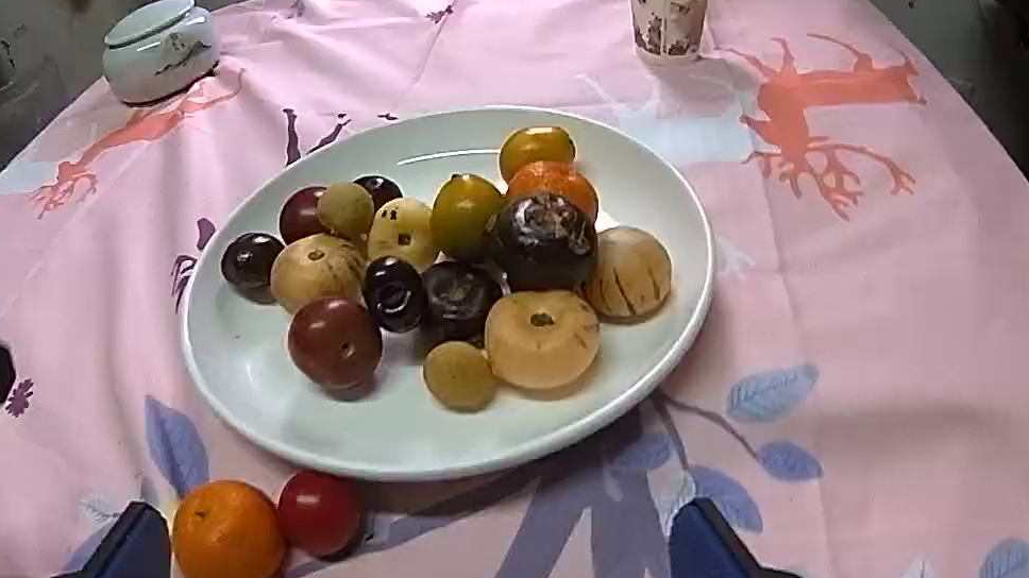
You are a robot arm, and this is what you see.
1. Which horizontal direction in the frame leads the dark mangosteen to the lidded white jar?
left
2. From the paper cup, is the dark mangosteen down or up in the frame?
down
3. Horizontal direction for moving the lidded white jar to the paper cup? (left/right)
right
4. in this photo, which way does the small red fruit at (320, 510) have to slide to end up at the dark mangosteen: right or left?
right
5. To drag the white plate at (242, 367) across to the paper cup, does it go up or down in the image?
up
